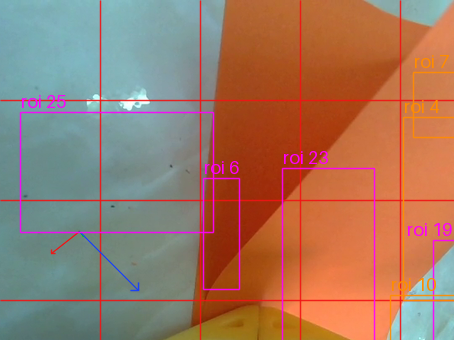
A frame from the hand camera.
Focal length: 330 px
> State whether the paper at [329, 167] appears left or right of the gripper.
Right.
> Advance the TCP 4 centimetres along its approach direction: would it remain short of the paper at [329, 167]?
No.
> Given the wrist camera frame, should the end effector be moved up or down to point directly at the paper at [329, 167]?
Up.
